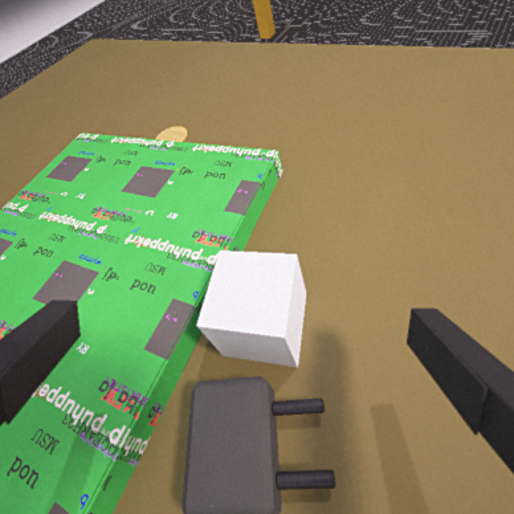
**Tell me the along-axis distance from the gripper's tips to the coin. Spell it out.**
Eighteen centimetres

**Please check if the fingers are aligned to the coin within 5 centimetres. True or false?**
False

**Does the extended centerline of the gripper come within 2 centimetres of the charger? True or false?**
False

